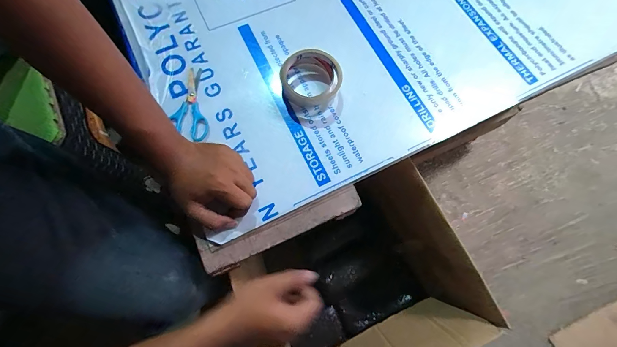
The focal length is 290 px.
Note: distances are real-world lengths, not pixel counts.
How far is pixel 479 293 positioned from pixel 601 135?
0.91 m

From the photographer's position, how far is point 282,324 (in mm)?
322

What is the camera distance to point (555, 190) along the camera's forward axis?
90.0 cm

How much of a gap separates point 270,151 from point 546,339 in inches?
35.69

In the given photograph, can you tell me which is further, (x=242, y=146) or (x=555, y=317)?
(x=555, y=317)

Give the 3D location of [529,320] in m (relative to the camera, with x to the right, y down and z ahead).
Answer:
(0.602, 0.399, 0.793)

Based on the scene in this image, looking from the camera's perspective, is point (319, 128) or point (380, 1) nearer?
point (319, 128)

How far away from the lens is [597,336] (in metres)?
0.78

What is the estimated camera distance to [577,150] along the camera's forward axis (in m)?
0.94

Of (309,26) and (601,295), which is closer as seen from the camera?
(309,26)

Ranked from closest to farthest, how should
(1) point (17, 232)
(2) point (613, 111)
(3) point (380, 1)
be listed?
(1) point (17, 232) < (3) point (380, 1) < (2) point (613, 111)

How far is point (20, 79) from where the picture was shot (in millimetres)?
421

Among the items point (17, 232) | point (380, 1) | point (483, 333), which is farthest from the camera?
point (380, 1)

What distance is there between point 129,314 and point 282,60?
411mm

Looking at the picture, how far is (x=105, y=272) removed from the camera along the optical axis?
34.1 cm

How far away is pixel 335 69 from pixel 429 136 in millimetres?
172

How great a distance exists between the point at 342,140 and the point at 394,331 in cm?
37.2

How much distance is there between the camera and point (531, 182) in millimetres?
910

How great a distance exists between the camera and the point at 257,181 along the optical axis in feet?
1.35

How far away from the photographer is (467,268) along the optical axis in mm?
468

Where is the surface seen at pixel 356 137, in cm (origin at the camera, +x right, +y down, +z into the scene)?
(7.2, -5.4, 43.4)

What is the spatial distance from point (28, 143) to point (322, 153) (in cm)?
40.2

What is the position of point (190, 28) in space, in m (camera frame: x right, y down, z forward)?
(-0.193, -0.238, 0.478)
